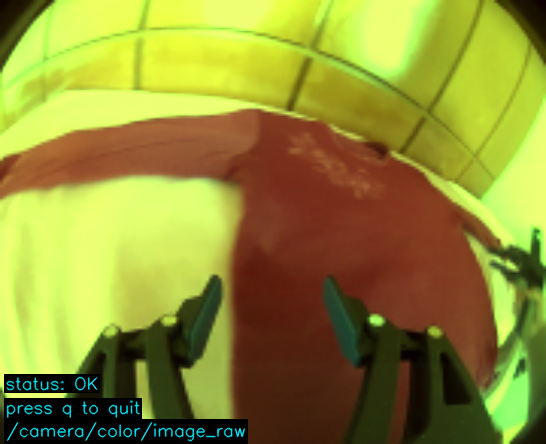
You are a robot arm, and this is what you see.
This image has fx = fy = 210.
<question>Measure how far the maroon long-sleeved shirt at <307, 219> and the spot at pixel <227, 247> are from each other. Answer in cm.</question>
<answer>7.3 cm</answer>
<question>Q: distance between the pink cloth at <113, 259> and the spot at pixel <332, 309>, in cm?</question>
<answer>14.4 cm</answer>
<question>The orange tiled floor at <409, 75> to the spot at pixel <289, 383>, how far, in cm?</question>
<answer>63.9 cm</answer>
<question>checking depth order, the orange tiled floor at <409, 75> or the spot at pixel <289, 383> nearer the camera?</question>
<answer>the spot at pixel <289, 383></answer>
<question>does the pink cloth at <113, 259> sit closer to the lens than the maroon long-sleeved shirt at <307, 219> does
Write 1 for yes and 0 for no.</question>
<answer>1</answer>
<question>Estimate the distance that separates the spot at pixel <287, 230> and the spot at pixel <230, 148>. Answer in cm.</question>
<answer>11.2 cm</answer>
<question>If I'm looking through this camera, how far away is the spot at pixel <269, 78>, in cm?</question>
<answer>38.8 cm</answer>
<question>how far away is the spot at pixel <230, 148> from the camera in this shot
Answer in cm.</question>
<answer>21.0 cm</answer>
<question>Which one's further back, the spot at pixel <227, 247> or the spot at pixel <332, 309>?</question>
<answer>the spot at pixel <227, 247></answer>
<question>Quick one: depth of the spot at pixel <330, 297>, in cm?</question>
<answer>9.7 cm</answer>
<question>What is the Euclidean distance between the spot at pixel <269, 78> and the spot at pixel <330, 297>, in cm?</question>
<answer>47.2 cm</answer>
